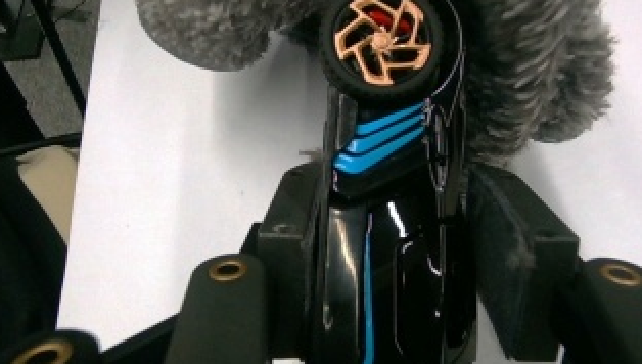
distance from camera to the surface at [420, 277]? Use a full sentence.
The surface at [420, 277] appears at a camera distance of 7.6 centimetres.
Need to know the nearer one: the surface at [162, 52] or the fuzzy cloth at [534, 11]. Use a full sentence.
Weighing the surface at [162, 52] against the fuzzy cloth at [534, 11] for camera distance, the nearer is the fuzzy cloth at [534, 11].
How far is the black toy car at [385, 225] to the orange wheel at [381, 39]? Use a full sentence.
As the crow flies, the black toy car at [385, 225] to the orange wheel at [381, 39] is 3.3 centimetres.
